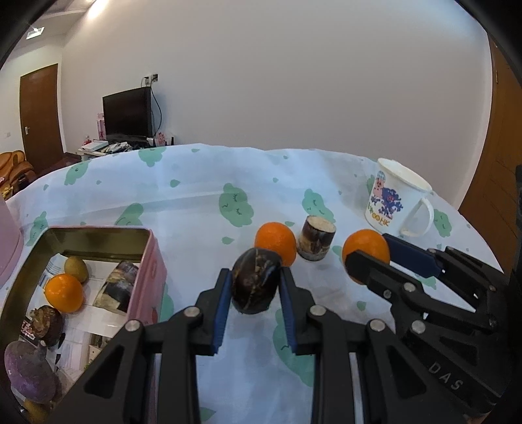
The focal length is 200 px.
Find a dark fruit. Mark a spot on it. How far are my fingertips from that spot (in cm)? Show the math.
Where the fingertips would meet: at (255, 275), depth ~ 13.1 cm
Dark fruit: at (256, 284), depth ~ 10.5 cm
Ahead = object depth - fingertip depth = 10.5 - 13.1 = -2.6 cm
Right of the fingertips ~ 0.1 cm
Down from the fingertips ~ -0.1 cm
Distance = sqrt(ahead**2 + right**2 + down**2) = sqrt((-2.6)**2 + 0.1**2 + (-0.1)**2) = 2.6 cm
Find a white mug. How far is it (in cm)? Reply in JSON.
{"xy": [396, 199], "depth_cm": 22.3}
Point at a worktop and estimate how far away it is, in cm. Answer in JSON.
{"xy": [196, 202], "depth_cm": 25.2}
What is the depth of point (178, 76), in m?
1.112
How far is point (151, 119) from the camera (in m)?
1.328
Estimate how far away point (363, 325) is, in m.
0.069
